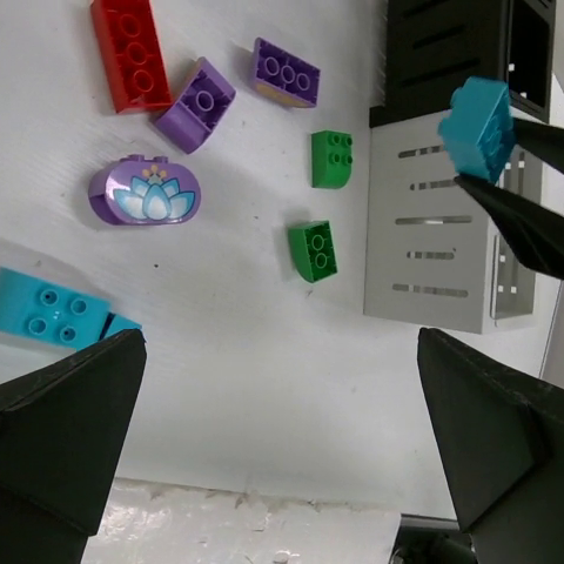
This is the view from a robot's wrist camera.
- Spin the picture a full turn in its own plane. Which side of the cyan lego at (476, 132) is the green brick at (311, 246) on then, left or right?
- left
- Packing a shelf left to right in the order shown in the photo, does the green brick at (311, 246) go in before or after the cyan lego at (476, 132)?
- before
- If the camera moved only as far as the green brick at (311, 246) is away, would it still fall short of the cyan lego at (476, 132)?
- no
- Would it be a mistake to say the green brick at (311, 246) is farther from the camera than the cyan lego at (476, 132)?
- no
